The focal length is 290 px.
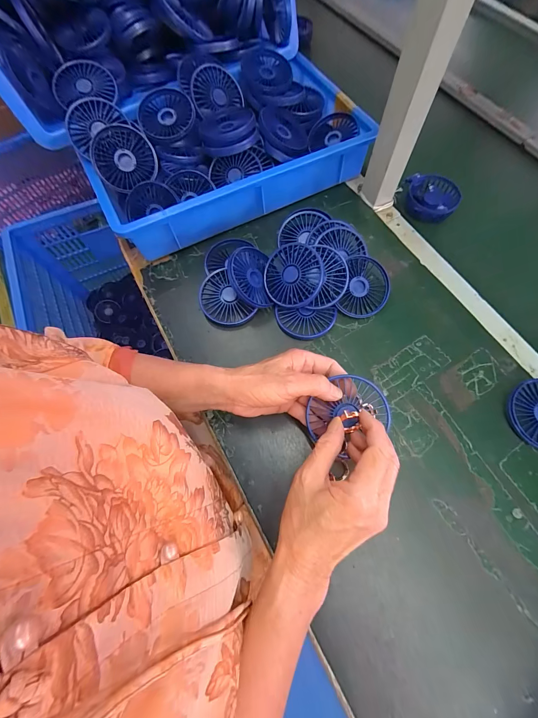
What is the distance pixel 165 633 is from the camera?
0.182 metres

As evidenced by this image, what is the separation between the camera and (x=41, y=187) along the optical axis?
125.1cm

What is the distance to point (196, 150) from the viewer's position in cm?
47.8

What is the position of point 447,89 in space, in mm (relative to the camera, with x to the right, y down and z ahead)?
(402, -601, 604)

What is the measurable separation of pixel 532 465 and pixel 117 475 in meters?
0.434

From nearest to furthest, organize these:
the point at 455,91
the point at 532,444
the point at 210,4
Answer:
the point at 532,444
the point at 210,4
the point at 455,91

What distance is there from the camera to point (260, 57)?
0.488m

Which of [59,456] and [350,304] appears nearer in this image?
[59,456]

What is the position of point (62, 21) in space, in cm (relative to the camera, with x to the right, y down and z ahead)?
(-30.7, -50.9, 45.3)

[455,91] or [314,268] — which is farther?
[455,91]

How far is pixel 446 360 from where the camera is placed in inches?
14.93

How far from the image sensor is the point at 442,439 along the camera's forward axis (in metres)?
0.347

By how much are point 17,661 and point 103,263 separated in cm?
122.4

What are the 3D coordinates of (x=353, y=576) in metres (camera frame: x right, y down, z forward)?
(0.093, 0.232, 0.310)

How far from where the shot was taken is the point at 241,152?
0.436m

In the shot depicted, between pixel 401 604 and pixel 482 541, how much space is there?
0.111 metres

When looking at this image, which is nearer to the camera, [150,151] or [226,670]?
[226,670]

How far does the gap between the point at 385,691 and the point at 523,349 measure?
0.427m

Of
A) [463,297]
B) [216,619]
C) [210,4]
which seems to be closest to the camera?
[216,619]

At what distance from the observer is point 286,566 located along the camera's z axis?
230 millimetres

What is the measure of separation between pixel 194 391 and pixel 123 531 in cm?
13.6

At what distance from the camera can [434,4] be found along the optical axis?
26.9 cm
